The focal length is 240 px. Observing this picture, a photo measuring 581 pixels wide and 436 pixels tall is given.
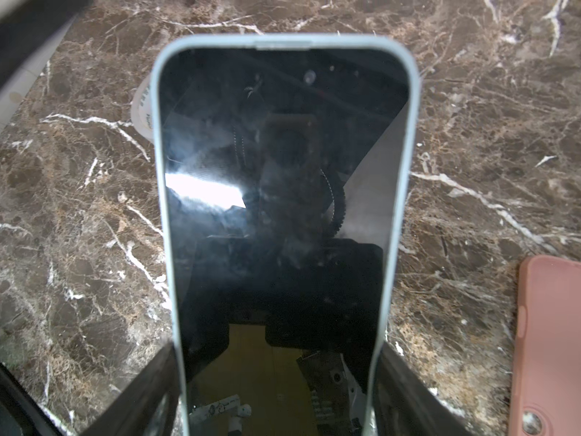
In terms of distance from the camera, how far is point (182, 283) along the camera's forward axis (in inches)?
3.18

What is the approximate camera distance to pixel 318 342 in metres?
0.087

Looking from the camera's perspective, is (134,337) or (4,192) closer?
(134,337)

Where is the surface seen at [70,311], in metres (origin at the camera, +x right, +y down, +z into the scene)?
(-0.266, 0.105, 0.277)

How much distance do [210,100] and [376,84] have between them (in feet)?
0.153

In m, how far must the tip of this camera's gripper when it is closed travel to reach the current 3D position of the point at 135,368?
0.242

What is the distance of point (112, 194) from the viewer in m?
0.306

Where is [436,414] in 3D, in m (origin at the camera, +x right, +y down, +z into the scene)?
(0.036, 0.045, 0.063)

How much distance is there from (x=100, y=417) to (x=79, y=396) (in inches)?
11.70

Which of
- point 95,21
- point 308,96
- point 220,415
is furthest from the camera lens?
point 95,21

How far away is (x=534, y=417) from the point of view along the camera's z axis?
19.3cm

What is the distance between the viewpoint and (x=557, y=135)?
0.236m

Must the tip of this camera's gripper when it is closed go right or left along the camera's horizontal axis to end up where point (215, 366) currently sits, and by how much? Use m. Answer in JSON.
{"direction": "left", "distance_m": 0.021}

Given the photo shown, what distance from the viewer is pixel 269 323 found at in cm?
8.6

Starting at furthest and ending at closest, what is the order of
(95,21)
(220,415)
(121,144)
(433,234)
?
(95,21) → (121,144) → (433,234) → (220,415)

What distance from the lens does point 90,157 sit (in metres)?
0.327

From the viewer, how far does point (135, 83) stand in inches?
13.62

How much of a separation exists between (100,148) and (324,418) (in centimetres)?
40.2

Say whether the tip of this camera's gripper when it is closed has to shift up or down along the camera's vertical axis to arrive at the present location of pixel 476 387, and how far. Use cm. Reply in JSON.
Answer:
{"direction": "down", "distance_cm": 7.4}

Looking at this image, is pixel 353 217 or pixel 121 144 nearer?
pixel 353 217

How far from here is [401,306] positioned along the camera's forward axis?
8.75 inches

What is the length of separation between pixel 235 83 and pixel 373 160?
1.76 inches

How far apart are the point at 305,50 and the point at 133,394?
10.0 centimetres

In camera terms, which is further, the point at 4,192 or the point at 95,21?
the point at 95,21

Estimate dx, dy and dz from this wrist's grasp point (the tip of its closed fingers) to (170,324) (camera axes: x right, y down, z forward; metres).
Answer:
(-0.123, 0.055, 0.158)

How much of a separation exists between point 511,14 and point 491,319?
0.959 feet

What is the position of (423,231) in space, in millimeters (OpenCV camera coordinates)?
(123, 11, 234)
